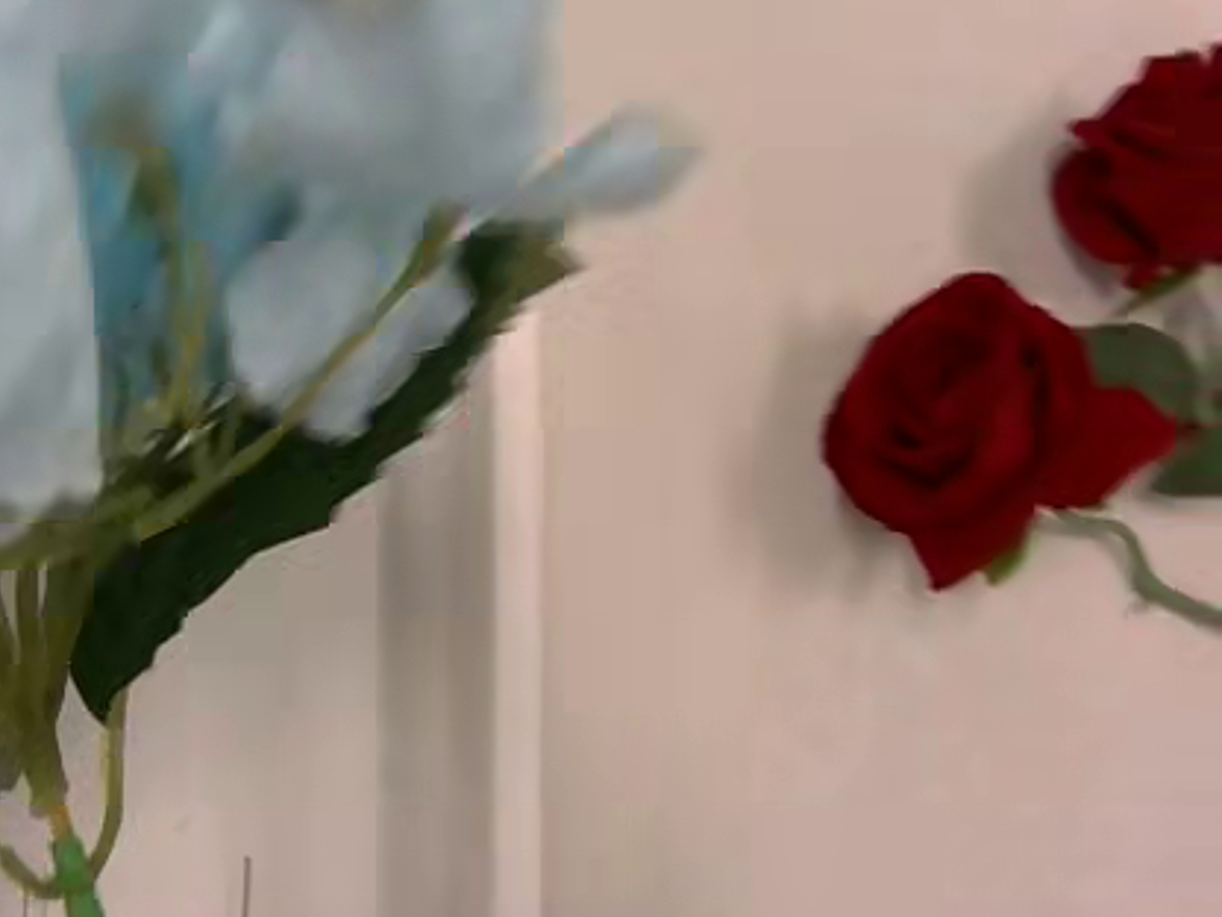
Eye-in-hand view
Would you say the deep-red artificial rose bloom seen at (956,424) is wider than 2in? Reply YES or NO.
YES
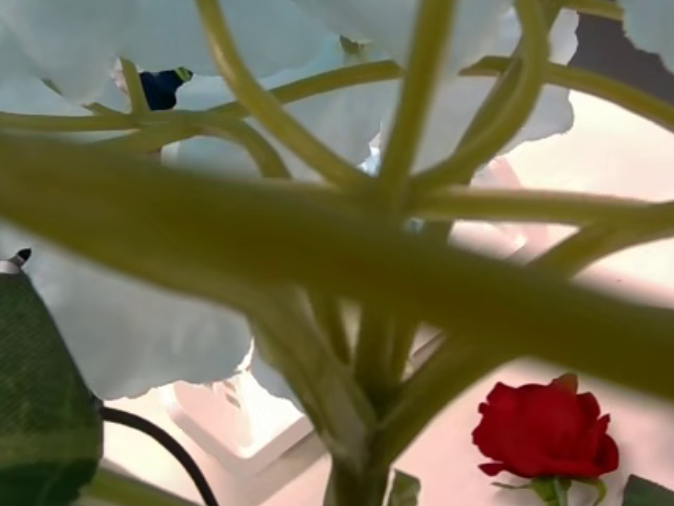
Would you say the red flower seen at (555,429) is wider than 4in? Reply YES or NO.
NO
